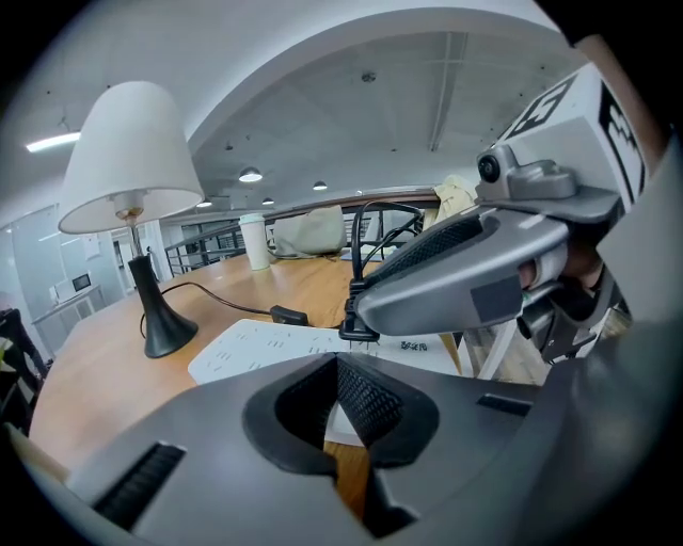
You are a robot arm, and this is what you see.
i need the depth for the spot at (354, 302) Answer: It's roughly 8.6 cm from the lens.
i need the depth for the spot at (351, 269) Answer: It's roughly 43.1 cm from the lens.
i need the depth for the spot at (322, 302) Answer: It's roughly 26.7 cm from the lens.
